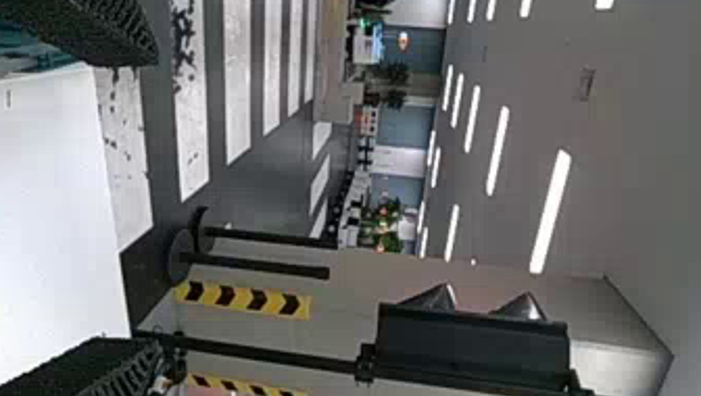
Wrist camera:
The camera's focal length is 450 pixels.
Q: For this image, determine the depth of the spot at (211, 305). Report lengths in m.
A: 2.56 m
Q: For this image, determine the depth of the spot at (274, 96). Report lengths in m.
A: 4.33 m
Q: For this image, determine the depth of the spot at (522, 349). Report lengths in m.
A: 1.70 m
